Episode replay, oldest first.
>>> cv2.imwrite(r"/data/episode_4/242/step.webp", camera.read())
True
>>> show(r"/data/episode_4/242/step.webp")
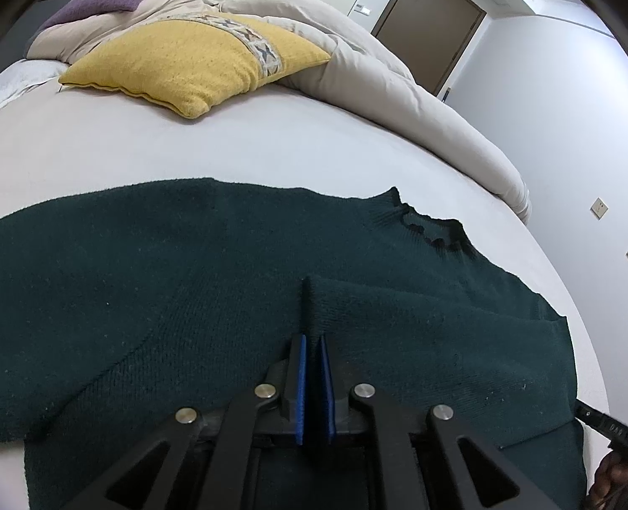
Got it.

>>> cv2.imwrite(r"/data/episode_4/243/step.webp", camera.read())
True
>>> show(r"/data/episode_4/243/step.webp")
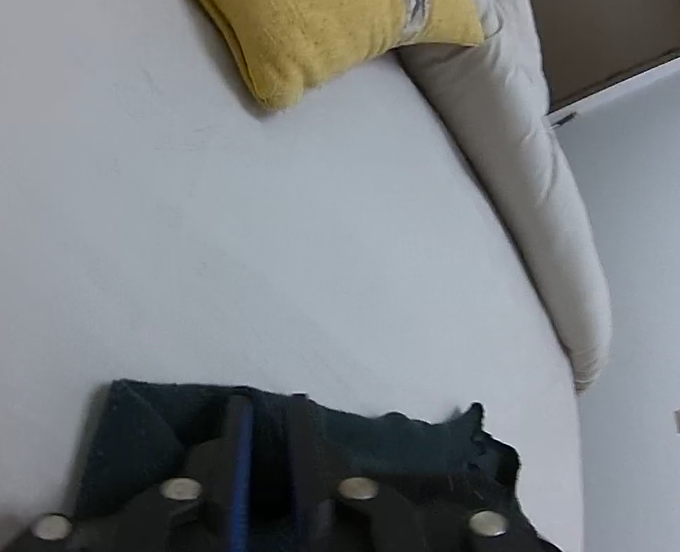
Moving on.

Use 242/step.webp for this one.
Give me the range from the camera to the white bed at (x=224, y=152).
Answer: Approximately 22.0 centimetres.
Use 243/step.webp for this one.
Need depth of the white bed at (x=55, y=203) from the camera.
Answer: The depth is 10.7 centimetres.
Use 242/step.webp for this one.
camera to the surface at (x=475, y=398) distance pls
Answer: It's 12.7 centimetres away.
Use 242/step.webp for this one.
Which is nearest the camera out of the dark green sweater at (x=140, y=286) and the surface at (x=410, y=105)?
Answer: Going with the dark green sweater at (x=140, y=286).
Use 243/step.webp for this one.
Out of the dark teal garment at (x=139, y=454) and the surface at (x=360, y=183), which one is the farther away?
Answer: It's the surface at (x=360, y=183).
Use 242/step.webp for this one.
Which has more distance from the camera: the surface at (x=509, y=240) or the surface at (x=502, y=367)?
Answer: My answer is the surface at (x=509, y=240).
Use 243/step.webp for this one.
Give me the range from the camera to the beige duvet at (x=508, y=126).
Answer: 54.4 centimetres.
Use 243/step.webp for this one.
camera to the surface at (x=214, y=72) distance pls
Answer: Somewhere near 19.6 centimetres.
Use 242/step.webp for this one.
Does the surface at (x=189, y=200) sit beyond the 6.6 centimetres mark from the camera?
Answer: Yes
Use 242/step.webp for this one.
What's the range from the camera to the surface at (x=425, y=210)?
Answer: 30.6 centimetres.
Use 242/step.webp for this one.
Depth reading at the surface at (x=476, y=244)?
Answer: 31.3 centimetres, roughly.
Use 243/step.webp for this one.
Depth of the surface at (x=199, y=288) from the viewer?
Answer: It's roughly 14.4 centimetres from the lens.
